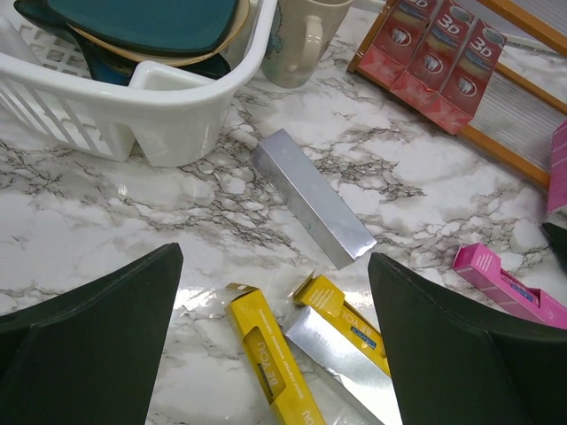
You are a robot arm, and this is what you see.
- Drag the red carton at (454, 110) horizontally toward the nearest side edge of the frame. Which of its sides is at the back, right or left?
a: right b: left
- b
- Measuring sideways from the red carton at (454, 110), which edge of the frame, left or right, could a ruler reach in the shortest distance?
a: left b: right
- b
